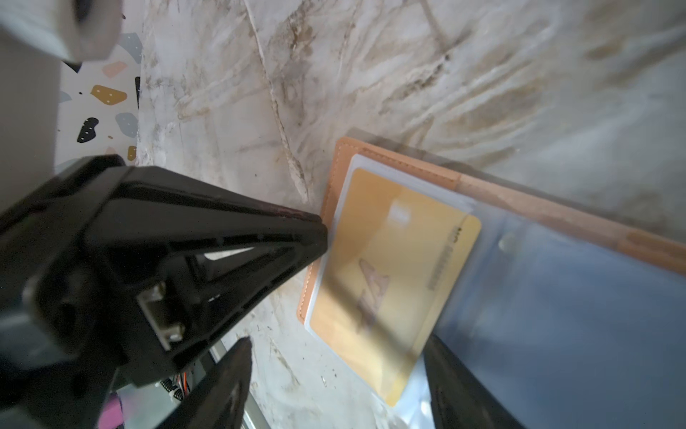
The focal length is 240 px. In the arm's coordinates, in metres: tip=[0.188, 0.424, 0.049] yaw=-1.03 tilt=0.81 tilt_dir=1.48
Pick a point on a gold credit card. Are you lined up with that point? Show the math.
Gold credit card: at (403, 238)
Spot straight below the gripper: (367, 331)
Error right in the image ≈ 0.018 m
Error up in the image ≈ 0.042 m
Image right, in the arm's axes = (cos(yaw), sin(yaw)) = (cos(-1.03), sin(-1.03)) = (0.515, -0.857)
Image up, in the arm's axes = (-sin(yaw), cos(yaw)) = (0.857, 0.515)
Move = error right × image right + error up × image up = 0.018 × (0.515, -0.857) + 0.042 × (0.857, 0.515) = (0.045, 0.006) m
New position = tip + move = (0.188, 0.424) + (0.045, 0.006) = (0.233, 0.430) m
Length of the move = √(0.045² + 0.006²) = 0.045 m
Lined up (within 0.02 m)? 0.045 ≥ 0.02, so no
